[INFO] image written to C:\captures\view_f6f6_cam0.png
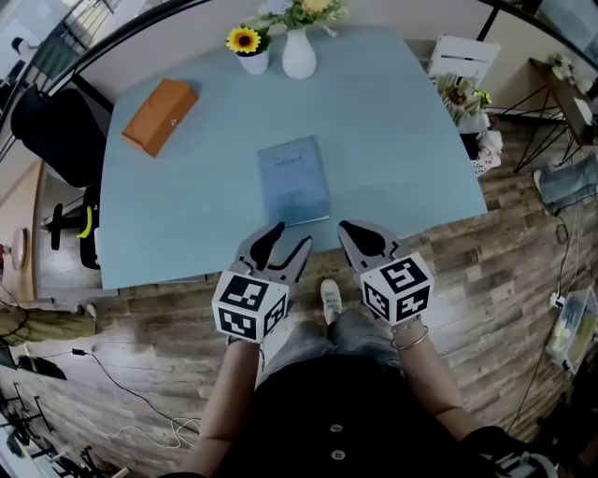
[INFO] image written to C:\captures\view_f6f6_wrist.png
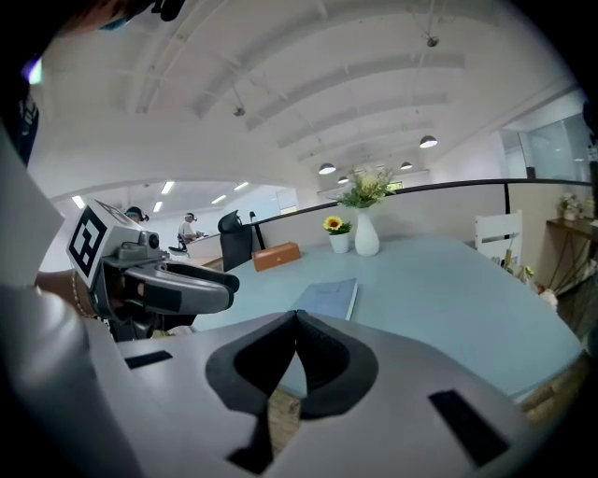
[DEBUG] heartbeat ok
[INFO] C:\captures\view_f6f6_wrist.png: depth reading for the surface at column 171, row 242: 3616mm
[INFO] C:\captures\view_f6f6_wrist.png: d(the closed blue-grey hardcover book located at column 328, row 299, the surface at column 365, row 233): 342mm
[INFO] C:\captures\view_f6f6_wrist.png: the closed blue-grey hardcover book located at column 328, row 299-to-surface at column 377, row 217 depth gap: 415mm
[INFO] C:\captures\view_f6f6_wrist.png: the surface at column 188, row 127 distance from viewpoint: 1885mm
